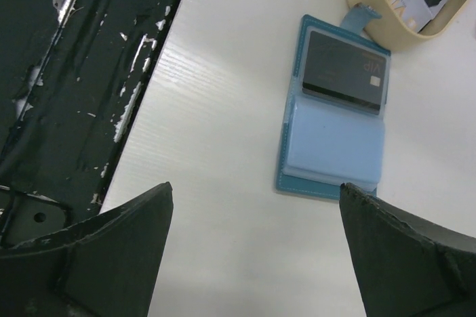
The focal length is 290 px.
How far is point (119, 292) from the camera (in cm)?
9.2
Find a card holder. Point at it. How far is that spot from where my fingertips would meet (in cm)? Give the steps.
Where the fingertips would meet: at (255, 188), depth ≈ 15.0 cm
Card holder: at (332, 127), depth ≈ 25.8 cm
Forward = object depth - fingertip depth = 25.8 - 15.0 = 10.8 cm
Right of the fingertips ≈ 6.7 cm
Down from the fingertips ≈ -4.2 cm
Straight-line distance = √(forward² + right² + down²) = √(10.8² + 6.7² + (-4.2)²) = 13.4 cm
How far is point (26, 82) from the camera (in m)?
0.19
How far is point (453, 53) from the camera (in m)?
0.33
